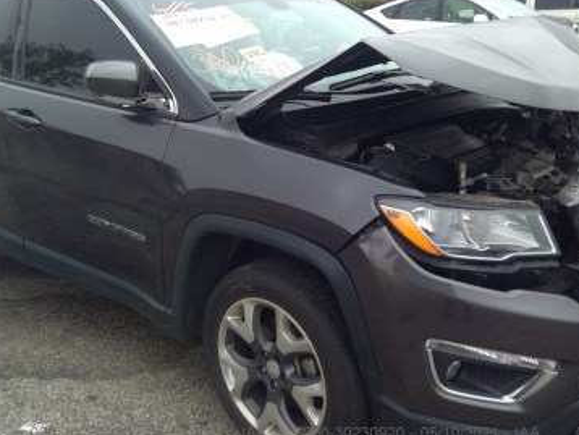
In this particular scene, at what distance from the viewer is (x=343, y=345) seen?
241 centimetres

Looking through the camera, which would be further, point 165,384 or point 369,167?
point 165,384

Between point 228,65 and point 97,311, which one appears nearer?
point 228,65

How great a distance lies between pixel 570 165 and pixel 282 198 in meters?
1.25

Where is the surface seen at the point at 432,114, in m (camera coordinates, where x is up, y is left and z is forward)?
(0.42, -0.58, 2.98)

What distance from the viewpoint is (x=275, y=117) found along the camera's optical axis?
269 centimetres

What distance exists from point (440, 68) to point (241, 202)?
0.81 metres

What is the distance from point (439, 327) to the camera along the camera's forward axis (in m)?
2.18

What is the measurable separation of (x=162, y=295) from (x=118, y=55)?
1025 millimetres

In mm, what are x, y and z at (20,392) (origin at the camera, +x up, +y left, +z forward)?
(-801, 1234, 3326)

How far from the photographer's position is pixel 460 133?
9.80ft

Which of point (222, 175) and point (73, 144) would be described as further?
point (73, 144)

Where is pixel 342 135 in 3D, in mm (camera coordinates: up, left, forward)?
(310, -198, 2746)

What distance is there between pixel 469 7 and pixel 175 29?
31.2 feet

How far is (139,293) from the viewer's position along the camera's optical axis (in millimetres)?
3126

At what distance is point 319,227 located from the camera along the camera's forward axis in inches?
93.1

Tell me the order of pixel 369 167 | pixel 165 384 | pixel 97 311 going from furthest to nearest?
pixel 97 311
pixel 165 384
pixel 369 167

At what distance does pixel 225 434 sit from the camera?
2.96 meters

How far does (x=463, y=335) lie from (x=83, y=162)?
1.83 m

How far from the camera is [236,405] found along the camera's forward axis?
9.30ft

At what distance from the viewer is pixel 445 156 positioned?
274cm

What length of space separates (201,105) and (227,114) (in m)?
0.14

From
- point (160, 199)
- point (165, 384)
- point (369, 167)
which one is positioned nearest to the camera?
point (369, 167)
